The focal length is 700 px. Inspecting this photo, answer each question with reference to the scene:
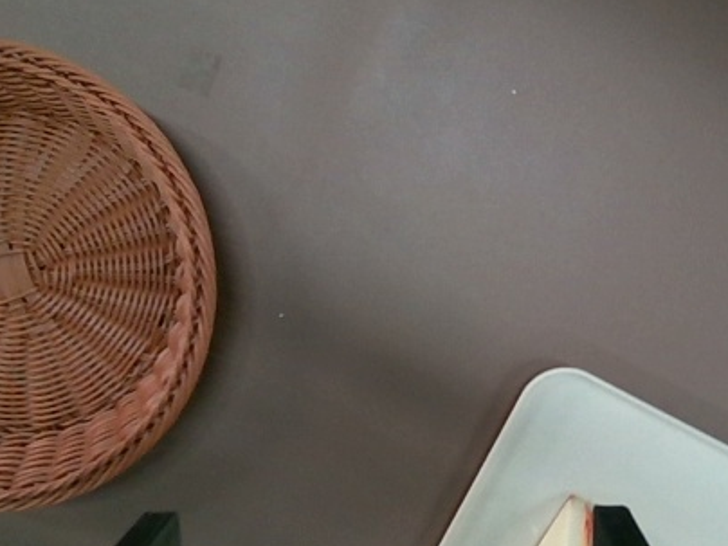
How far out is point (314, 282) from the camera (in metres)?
0.493

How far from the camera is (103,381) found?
497 millimetres

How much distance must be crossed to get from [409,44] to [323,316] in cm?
19.7

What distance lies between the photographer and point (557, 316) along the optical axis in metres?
0.478

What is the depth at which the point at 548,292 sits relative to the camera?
477 mm

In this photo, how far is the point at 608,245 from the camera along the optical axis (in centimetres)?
47.1

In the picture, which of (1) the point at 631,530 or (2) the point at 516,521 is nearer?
(1) the point at 631,530

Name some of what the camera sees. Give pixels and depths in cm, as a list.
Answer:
- tray (701, 487): 47.3 cm
- basket (6, 269): 50.0 cm

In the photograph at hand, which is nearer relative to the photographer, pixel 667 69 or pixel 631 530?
pixel 631 530

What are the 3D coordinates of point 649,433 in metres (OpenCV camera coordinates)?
(0.200, 0.113, 0.474)

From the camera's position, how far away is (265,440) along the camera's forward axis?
505 millimetres

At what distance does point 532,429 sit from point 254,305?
21.2 centimetres

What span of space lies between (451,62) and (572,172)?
0.368 ft

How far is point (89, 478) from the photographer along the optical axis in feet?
1.502

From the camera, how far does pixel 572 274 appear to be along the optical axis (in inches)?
18.68

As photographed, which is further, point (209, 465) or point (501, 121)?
point (209, 465)

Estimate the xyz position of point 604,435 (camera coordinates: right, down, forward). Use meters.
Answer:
(0.169, 0.114, 0.477)

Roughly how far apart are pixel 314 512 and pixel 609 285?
264 millimetres
